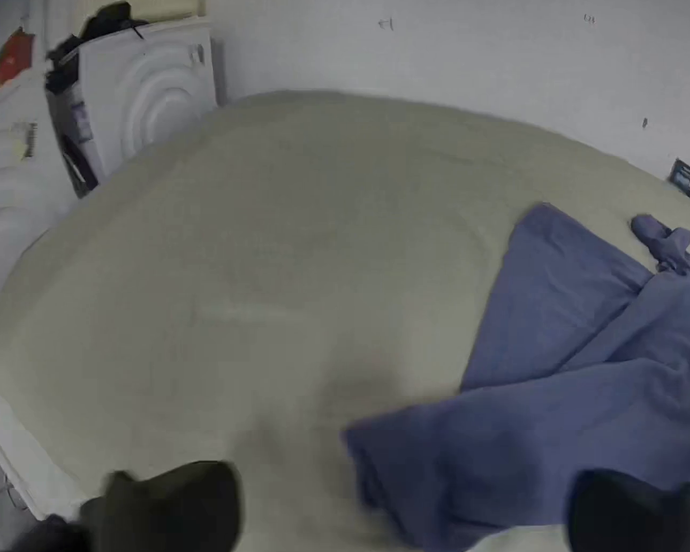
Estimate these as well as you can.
> Can you estimate how far the spot at column 559, row 291 is from the spot at column 318, row 528?
A) 10 cm
B) 42 cm
C) 16 cm
D) 26 cm
D
> please estimate depth for the spot at column 318, row 528
A) 4 cm
B) 12 cm
C) 2 cm
D) 7 cm
B
> Which lies at a shorter distance from the camera: the spot at column 559, row 291 or the spot at column 482, row 176?
A) the spot at column 559, row 291
B) the spot at column 482, row 176
A
> What's the distance to the spot at column 138, row 314 from the camera position?
A) 39 cm
B) 24 cm
B
> Tell me the distance between the spot at column 280, row 312 and the spot at column 559, row 187.
A) 80 cm
B) 46 cm
B
> What depth would a depth sensor at the camera report for the spot at column 559, row 187?
A) 13 cm
B) 8 cm
C) 40 cm
D) 23 cm
C
> Estimate how far the spot at column 138, row 314 lies from the spot at column 308, row 265 in the physical scene.
A) 4 cm
B) 8 cm
C) 16 cm
D) 34 cm
C
> Identify the one closer to the camera: the spot at column 280, row 312 or the spot at column 308, row 265.
A) the spot at column 280, row 312
B) the spot at column 308, row 265
A
